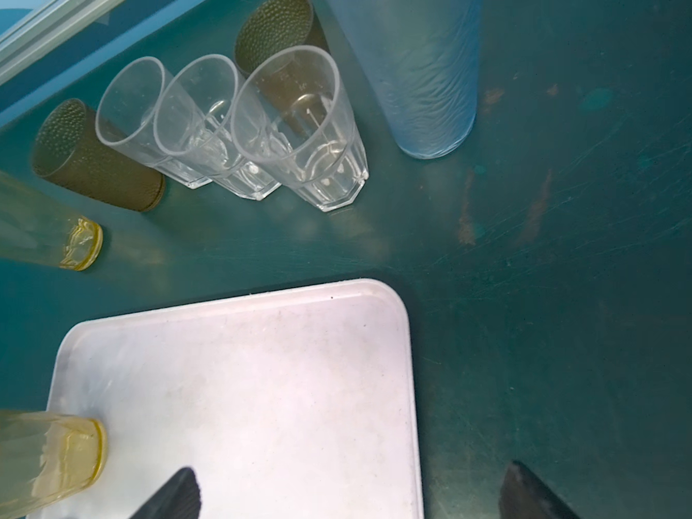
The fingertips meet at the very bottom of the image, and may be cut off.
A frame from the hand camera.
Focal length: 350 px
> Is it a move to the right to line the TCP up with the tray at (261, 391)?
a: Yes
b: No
b: No
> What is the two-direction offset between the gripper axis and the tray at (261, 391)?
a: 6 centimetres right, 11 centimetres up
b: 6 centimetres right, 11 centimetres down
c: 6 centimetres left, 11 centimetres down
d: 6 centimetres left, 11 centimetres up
c: 6 centimetres left, 11 centimetres down
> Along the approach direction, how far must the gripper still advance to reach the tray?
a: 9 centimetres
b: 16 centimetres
b: 16 centimetres
